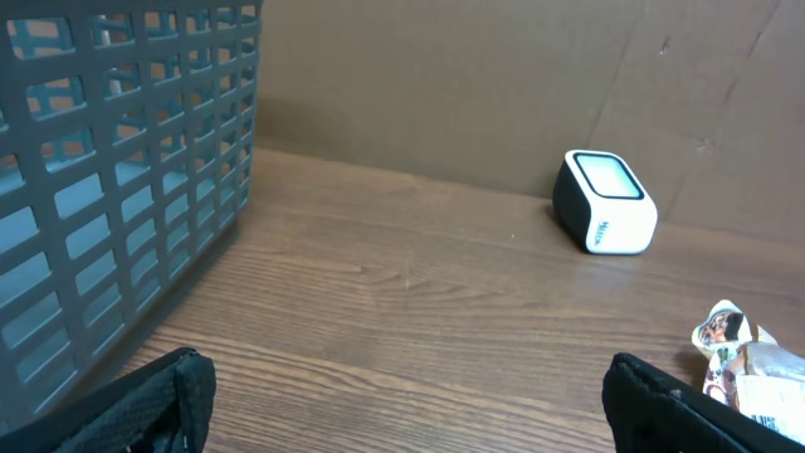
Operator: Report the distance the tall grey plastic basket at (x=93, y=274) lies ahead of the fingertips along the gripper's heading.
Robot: 4.6 in or so.
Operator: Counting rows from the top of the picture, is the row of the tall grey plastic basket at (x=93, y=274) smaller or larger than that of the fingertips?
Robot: The row number is smaller for the tall grey plastic basket at (x=93, y=274).
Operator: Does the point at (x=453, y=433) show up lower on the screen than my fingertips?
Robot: Yes.
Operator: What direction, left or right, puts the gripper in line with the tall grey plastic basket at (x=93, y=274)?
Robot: Hmm, left.
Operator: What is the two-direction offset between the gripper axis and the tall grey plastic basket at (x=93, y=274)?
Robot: You'd move 6.7 in to the left and 1.9 in down.
